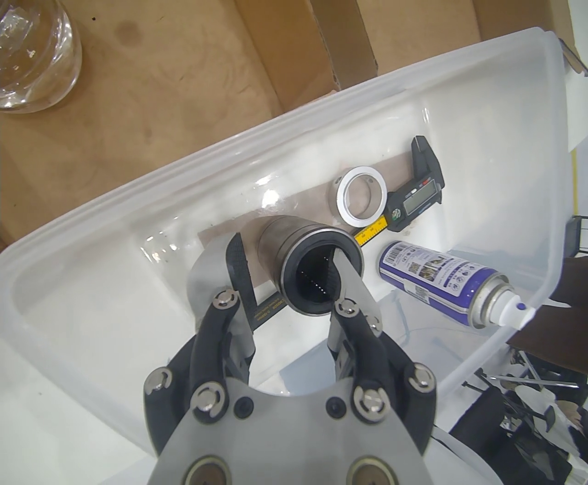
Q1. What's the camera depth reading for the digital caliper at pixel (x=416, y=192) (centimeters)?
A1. 19.7 centimeters

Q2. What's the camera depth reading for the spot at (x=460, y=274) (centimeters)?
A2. 14.9 centimeters

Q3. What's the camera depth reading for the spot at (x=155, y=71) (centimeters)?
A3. 12.9 centimeters

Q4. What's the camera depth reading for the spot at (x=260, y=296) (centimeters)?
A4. 19.0 centimeters

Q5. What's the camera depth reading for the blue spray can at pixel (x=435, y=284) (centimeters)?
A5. 16.0 centimeters

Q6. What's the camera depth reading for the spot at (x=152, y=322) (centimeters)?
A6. 16.6 centimeters

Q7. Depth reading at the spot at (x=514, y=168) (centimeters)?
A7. 26.6 centimeters

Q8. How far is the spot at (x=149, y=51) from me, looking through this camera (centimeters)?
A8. 12.5 centimeters

